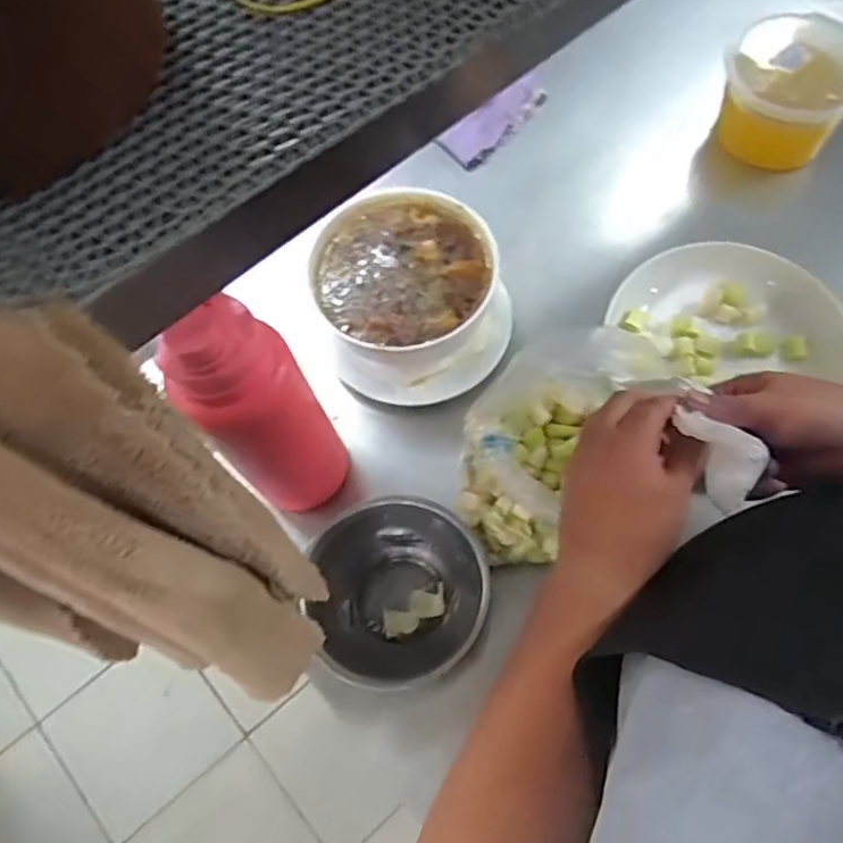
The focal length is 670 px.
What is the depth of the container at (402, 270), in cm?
64.5
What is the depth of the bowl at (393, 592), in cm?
56.2
